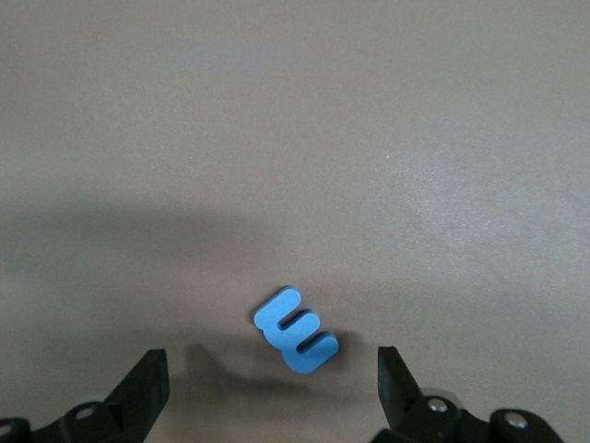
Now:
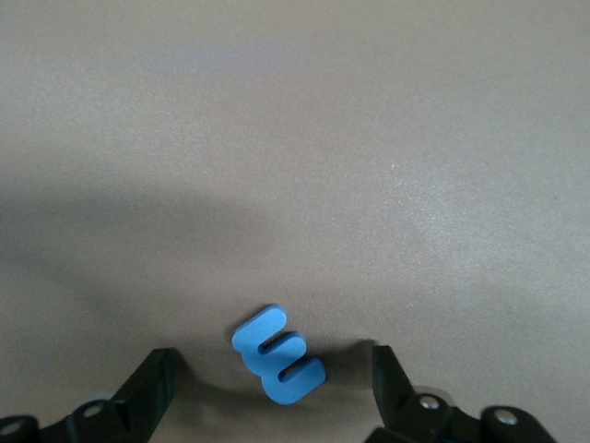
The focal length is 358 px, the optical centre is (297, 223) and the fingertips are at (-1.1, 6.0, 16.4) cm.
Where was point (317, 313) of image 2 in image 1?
[328, 291]
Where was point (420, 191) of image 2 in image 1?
[414, 177]
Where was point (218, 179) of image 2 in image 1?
[232, 178]
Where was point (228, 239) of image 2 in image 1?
[245, 231]
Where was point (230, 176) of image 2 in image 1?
[243, 175]
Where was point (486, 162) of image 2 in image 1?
[472, 148]
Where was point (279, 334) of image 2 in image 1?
[295, 312]
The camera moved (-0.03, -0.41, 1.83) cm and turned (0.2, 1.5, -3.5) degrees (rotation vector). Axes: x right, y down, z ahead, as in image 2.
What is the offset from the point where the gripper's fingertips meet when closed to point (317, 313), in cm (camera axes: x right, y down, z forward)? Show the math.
Same point in image 1: (328, 291)
Lens distortion: small
Corrected for the turn = (328, 291) rotated by (-0.2, -1.5, 3.5) degrees = (314, 294)
Disparity in y = 294 - 313 = -19 px
Pixels from centre = 294 - 223 = 71 px
Depth = (focal length × move down - pixels from centre × move ahead) / disparity = (358 × (-0.41) - 71 × 1.83) / (-19) = (-146.78 - 129.93) / (-19) = -276.71 / (-19) = 14.6 cm
Right of the camera = (x - centre x) × depth / focal length = (317 - 297) × 14.6 / 358 = 0.8 cm
Down from the camera = (y - centre y) × depth / focal length = (313 - 223) × 14.6 / 358 = 3.7 cm
From the fingertips = (right, down, depth) - fingertips = (0.8, 3.7, 14.6) - (-1.1, 6.0, 16.4) = (1.9, -2.3, -1.8) cm
Is that point where the fingertips would close? no
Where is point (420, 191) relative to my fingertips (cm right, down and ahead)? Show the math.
Same point in image 1: (414, 177)
Lens distortion: small
Corrected for the turn = (414, 177) rotated by (-0.2, -1.5, 3.5) degrees = (406, 186)
Disparity in x = 406 - 420 = -14 px
Pixels from centre = 406 - 297 = 109 px
Depth = (focal length × move right - pixels from centre × move ahead) / disparity = (358 × (-0.03) - 109 × 1.83) / (-14) = (-10.74 - 199.47) / (-14) = -210.21 / (-14) = 15.0 cm
Right of the camera = (x - centre x) × depth / focal length = (420 - 297) × 15.0 / 358 = 5.2 cm
Down from the camera = (y - centre y) × depth / focal length = (191 - 223) × 15.0 / 358 = -1.3 cm
From the fingertips = (right, down, depth) - fingertips = (5.2, -1.3, 15.0) - (-1.1, 6.0, 16.4) = (6.3, -7.3, -1.4) cm
Is that point where the fingertips would close? no
